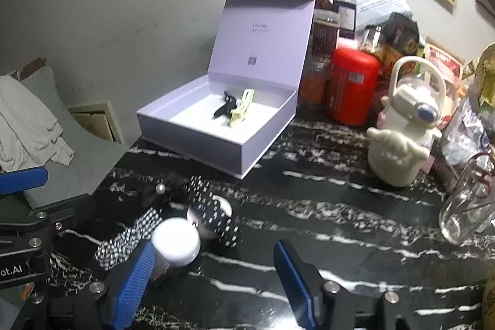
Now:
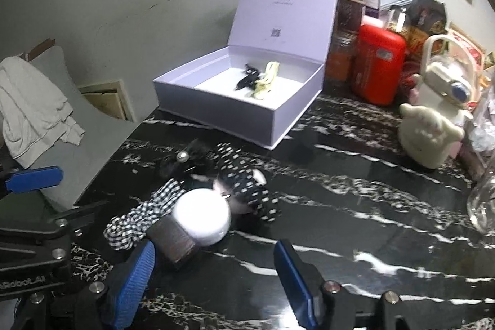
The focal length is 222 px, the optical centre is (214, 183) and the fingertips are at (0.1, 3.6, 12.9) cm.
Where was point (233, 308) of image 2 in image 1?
[204, 318]
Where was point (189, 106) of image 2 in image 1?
[168, 137]
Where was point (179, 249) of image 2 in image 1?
[157, 268]
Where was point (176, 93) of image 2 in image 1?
[156, 125]
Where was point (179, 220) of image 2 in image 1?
[157, 245]
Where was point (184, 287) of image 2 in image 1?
[162, 301]
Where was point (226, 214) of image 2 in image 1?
[197, 239]
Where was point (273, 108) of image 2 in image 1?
[241, 143]
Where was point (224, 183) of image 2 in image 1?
[195, 213]
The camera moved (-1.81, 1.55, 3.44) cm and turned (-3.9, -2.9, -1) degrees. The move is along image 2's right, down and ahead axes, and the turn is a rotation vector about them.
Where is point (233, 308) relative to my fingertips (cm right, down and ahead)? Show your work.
In image 1: (204, 318)
Lens distortion: too large to triangulate
Depth ~ 15.9 cm
Right of the camera ~ 1.6 cm
Down from the camera ~ 10.1 cm
Offset = (right, down, depth) - fingertips = (1.6, 10.1, 15.9) - (0.1, 3.6, 12.9) = (1.5, 6.5, 3.0) cm
Would the fingertips close on that exact spot? no
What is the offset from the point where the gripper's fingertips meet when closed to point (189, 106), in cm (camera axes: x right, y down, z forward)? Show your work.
In image 1: (168, 137)
Lens distortion: too large to triangulate
Depth ~ 32.2 cm
Right of the camera ~ -3.8 cm
Down from the camera ~ -11.8 cm
Offset = (right, down, depth) - fingertips = (-3.8, -11.8, 32.2) - (0.1, 3.6, 12.9) = (-3.9, -15.4, 19.3) cm
Would the fingertips close on that exact spot? no
